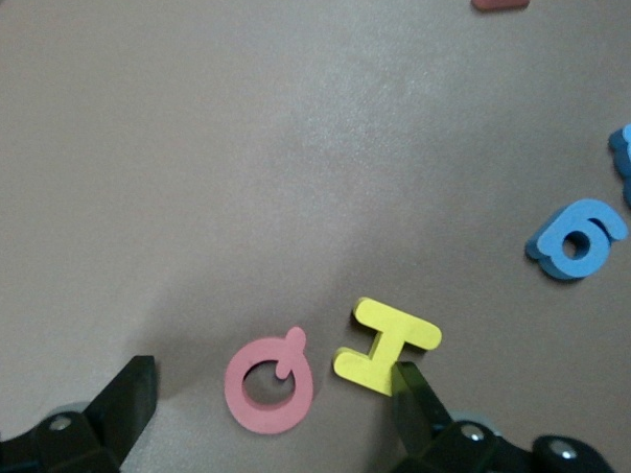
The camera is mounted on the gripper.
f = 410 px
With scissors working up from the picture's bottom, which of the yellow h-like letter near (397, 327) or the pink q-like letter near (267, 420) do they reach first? The pink q-like letter.
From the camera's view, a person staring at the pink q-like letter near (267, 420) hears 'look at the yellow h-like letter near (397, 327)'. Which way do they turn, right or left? Right.
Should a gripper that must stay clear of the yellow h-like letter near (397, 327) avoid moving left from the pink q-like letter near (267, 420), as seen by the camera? No.
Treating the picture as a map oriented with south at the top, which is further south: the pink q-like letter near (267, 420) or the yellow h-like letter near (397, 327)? The yellow h-like letter.
